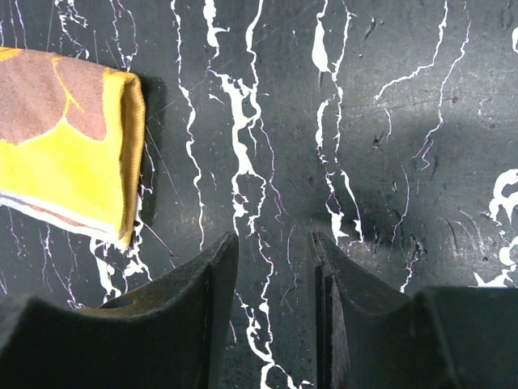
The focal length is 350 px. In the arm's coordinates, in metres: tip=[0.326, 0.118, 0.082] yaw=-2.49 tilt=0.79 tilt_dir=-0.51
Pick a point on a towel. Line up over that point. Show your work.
Towel: at (45, 109)
Going straight down, the gripper lands at: (316, 209)
Error right in the picture ≈ -0.209 m
Error up in the picture ≈ 0.065 m
Picture right, in the arm's axes = (cos(yaw), sin(yaw)) = (cos(-2.49), sin(-2.49)) = (-0.795, -0.606)
Picture up, in the arm's axes = (-sin(yaw), cos(yaw)) = (0.606, -0.795)
Move = error right × picture right + error up × picture up = -0.209 × (-0.795, -0.606) + 0.065 × (0.606, -0.795) = (0.206, 0.075) m
Goal = tip + move = (0.326, 0.118) + (0.206, 0.075) = (0.532, 0.193) m
Length of the move = √(0.206² + 0.075²) = 0.219 m
Lined up before moving (within 0.02 m)? 0.219 ≥ 0.02, so no
